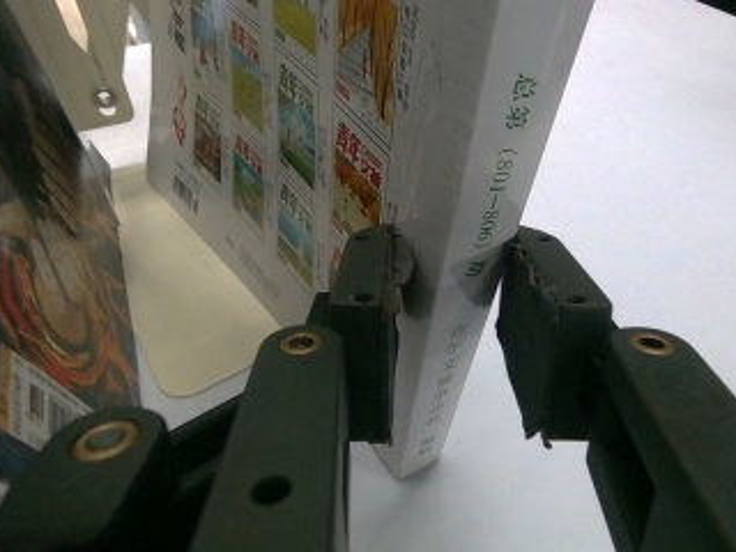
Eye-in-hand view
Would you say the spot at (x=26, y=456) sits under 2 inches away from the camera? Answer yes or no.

no

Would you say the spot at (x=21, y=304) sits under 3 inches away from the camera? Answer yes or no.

no

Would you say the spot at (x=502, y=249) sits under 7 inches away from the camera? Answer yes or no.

yes

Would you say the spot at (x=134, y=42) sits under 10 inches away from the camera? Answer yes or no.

no

